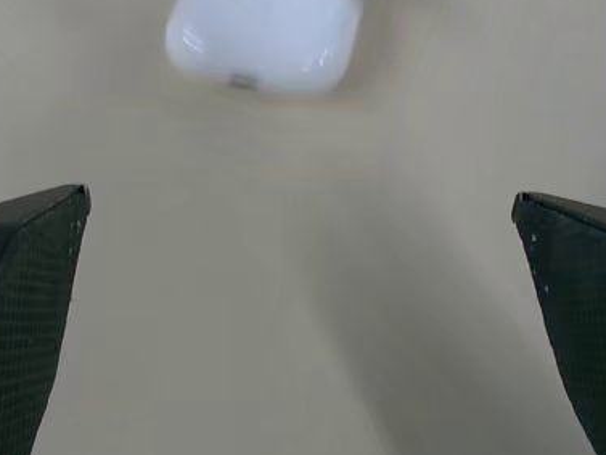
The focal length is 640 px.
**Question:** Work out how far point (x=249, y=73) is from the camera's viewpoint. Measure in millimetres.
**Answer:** I'd say 161 millimetres.

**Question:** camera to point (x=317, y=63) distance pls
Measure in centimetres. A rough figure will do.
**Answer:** Close to 16 centimetres.

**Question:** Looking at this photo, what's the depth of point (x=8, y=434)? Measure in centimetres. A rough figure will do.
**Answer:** Looks like 7 centimetres.

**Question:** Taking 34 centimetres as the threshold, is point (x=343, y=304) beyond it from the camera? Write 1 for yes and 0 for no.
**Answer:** 0

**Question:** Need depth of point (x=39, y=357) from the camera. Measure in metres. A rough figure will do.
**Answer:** It's 0.08 metres away.

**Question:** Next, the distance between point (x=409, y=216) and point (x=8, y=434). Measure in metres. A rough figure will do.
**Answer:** The distance is about 0.11 metres.

